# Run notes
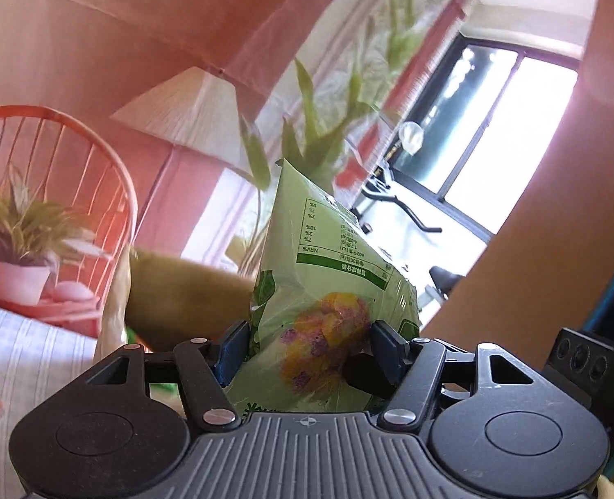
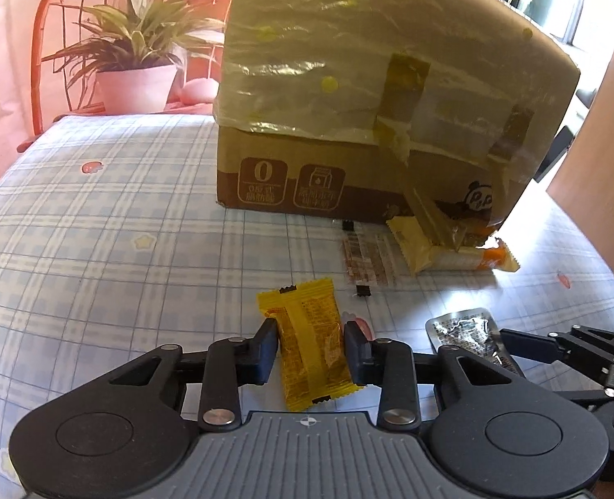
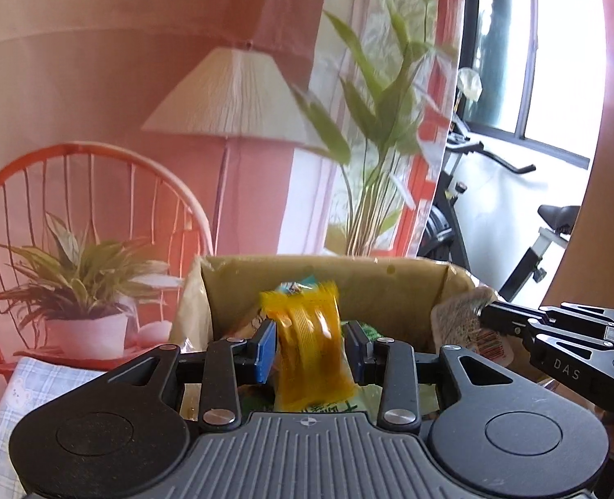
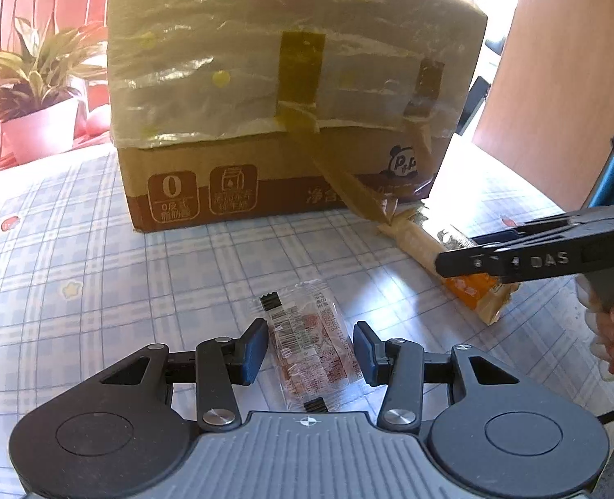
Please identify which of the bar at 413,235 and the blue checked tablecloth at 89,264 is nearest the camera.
the blue checked tablecloth
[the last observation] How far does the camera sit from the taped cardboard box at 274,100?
18.4cm
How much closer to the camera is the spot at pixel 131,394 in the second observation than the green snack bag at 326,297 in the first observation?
6.1cm
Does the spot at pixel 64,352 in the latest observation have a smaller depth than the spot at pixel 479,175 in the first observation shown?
yes
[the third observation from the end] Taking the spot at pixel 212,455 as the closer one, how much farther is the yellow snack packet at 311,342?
9.8cm
